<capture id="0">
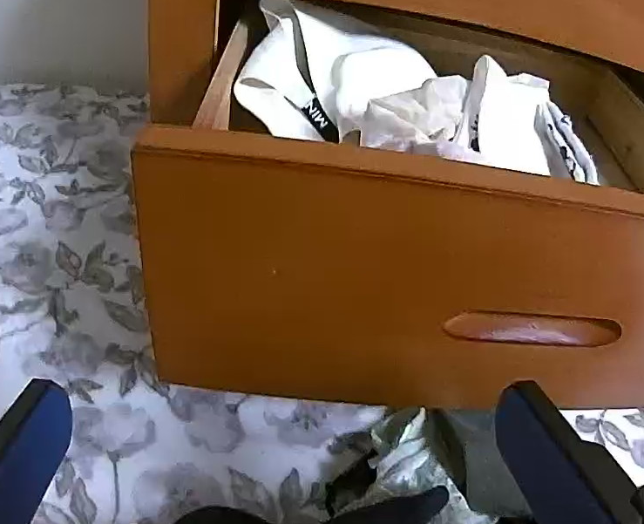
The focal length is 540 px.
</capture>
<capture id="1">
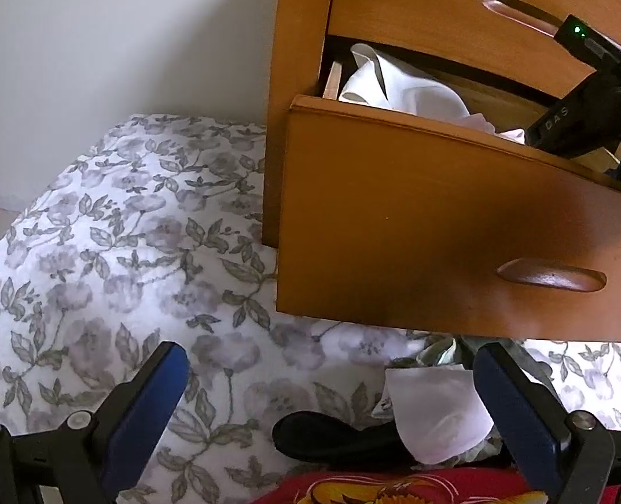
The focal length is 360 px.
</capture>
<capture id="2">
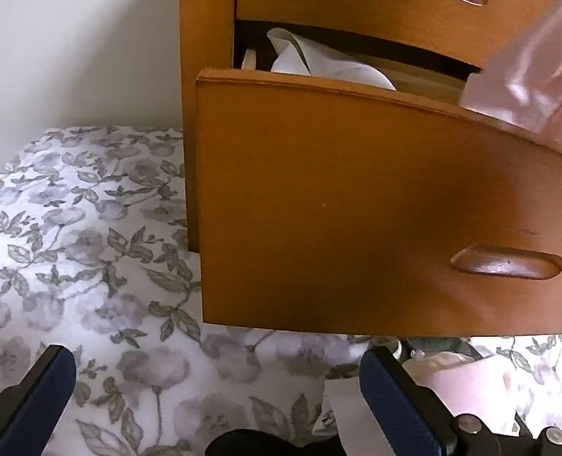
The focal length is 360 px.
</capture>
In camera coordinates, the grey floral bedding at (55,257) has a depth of 0.381 metres.
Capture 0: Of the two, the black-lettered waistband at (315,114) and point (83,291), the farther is point (83,291).
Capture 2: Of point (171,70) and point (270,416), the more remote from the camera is point (171,70).
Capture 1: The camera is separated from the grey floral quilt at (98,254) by 0.417 metres.
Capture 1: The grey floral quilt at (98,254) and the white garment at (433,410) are 0.433 metres apart.
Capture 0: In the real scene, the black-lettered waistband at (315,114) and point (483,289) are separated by 0.156 metres, point to point.
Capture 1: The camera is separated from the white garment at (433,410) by 0.222 metres.
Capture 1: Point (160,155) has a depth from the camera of 0.602 metres.
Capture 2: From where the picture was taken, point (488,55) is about 0.285 metres away.
